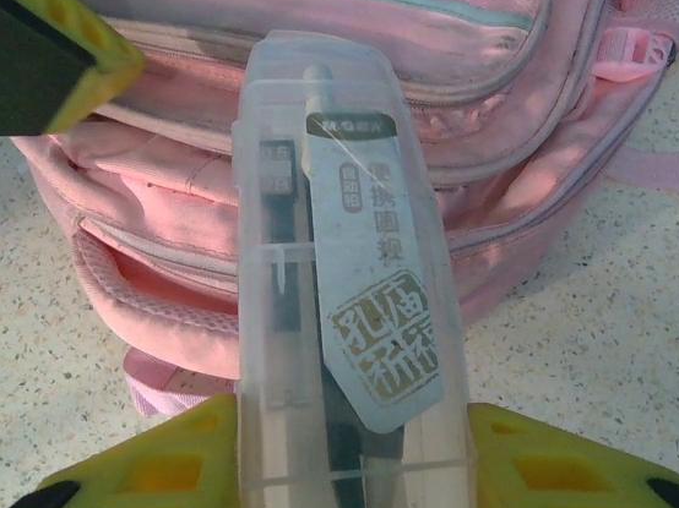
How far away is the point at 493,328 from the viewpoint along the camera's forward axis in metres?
0.251

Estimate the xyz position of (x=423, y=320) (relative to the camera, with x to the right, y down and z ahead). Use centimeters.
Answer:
(1.4, 1.1, 8.2)

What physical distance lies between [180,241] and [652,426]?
237 millimetres

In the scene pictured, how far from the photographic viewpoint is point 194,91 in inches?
7.72

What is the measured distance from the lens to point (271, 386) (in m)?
0.077

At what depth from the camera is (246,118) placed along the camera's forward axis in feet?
0.345

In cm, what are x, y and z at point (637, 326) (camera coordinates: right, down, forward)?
(15.8, 3.8, 24.8)

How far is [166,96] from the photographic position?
0.640 feet

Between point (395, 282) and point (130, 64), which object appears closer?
point (395, 282)

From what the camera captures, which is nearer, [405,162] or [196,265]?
[405,162]

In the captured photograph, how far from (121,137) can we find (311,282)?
14.8cm

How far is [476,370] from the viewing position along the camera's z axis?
0.244 m

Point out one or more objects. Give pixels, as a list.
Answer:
- clear case (346,271)

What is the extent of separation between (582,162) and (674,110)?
143 mm

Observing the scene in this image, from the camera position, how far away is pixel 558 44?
0.703 feet

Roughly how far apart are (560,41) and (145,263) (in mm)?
210

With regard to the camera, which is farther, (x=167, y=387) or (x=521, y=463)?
(x=167, y=387)

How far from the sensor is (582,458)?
0.226 feet
